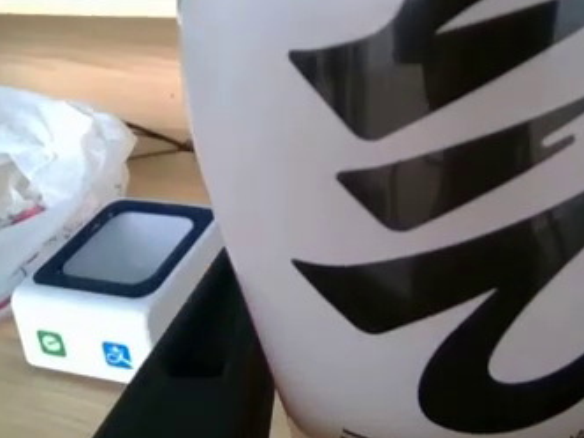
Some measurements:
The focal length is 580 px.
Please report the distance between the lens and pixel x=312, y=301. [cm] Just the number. 6.9
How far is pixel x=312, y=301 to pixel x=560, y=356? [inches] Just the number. 1.2
